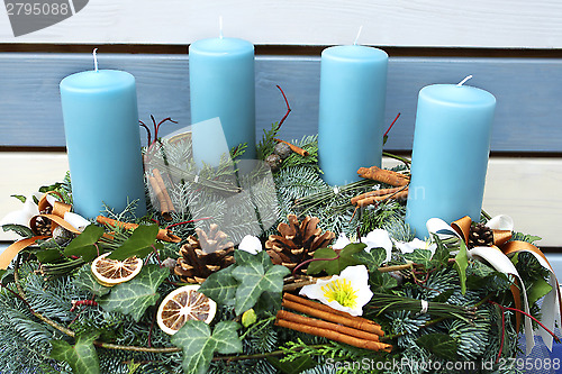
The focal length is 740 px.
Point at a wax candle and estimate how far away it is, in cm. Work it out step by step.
Position in the image: (102, 140)
Edges: (96, 69), (111, 208)
Span in pixels = √((111 - 96)² + (208 - 69)²) = 140 px
Actual span ≈ 11.4 cm
Depth = focal length × actual span / span in pixels = 740 × 11.4 / 140 = 60.3 cm
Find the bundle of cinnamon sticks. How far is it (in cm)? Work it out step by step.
Position in the image: (331, 324)
Edges: (280, 310), (391, 346)
Span in pixels = √((391 - 280)² + (346 - 310)²) = 117 px
Actual span ≈ 8.2 cm
Depth = focal length × actual span / span in pixels = 740 × 8.2 / 117 = 51.9 cm
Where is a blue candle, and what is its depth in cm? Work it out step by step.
Position in the image: (449, 154)
Edges: (426, 236), (463, 81)
Span in pixels = √((463 - 426)² + (236 - 81)²) = 159 px
Actual span ≈ 12.4 cm
Depth = focal length × actual span / span in pixels = 740 × 12.4 / 159 = 57.7 cm
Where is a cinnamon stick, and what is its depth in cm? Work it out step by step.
Position in the image: (335, 336)
Edges: (275, 321), (391, 349)
Span in pixels = √((391 - 275)² + (349 - 321)²) = 119 px
Actual span ≈ 8.1 cm
Depth = focal length × actual span / span in pixels = 740 × 8.1 / 119 = 50.4 cm
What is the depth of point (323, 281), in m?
0.527
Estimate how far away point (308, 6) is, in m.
0.742
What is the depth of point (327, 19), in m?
0.750
